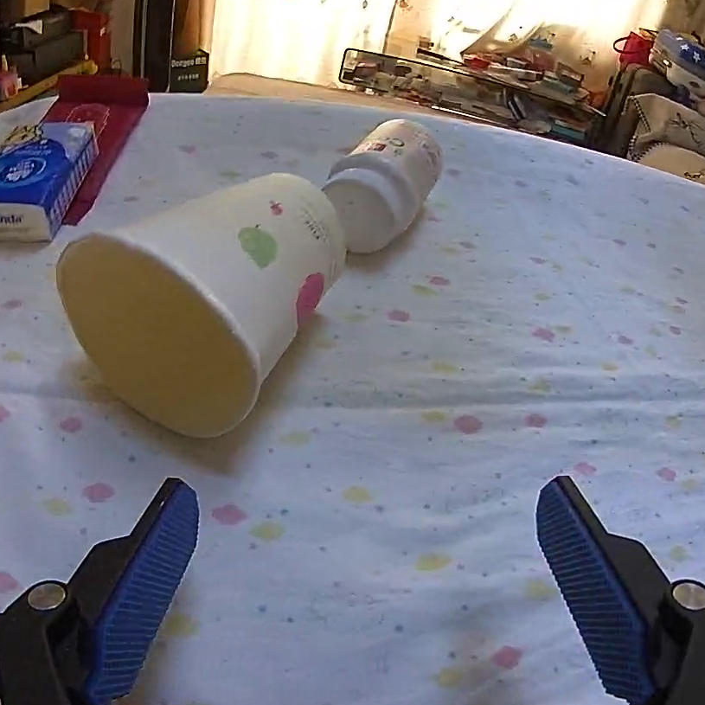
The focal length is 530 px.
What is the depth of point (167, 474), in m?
0.155
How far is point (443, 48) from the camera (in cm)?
239.9
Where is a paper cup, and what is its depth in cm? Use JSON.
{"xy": [201, 302], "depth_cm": 12.9}
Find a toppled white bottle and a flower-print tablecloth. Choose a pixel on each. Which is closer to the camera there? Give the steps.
Toppled white bottle: pixel (387, 182), depth: about 23.4 cm
Flower-print tablecloth: pixel (452, 389), depth: about 20.3 cm
Depths: 20.3 < 23.4
Answer: flower-print tablecloth
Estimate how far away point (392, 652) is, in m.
0.128
